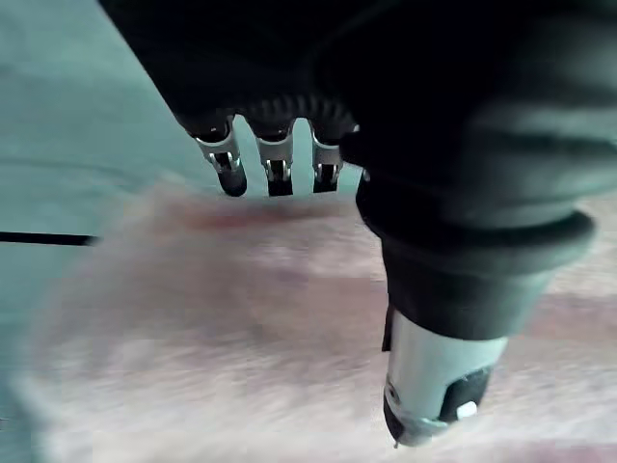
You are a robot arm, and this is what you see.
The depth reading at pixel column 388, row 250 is three inches.
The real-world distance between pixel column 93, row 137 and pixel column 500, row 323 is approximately ten inches.
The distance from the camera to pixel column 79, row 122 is eight inches.
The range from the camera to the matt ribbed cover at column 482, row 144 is two inches.
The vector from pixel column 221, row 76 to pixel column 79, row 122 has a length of seven inches.
